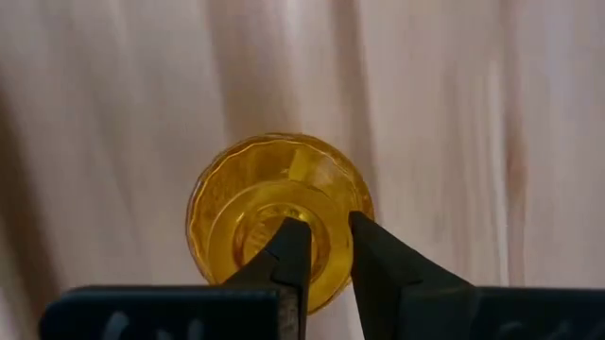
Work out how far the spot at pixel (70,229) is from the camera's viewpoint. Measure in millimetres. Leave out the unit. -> 180
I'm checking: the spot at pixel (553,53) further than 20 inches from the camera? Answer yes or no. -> no
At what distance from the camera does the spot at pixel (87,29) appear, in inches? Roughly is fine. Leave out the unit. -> 7
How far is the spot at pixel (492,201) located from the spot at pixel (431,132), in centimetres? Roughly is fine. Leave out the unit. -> 7
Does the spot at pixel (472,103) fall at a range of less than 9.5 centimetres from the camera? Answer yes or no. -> no
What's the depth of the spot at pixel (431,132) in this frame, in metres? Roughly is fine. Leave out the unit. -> 0.20
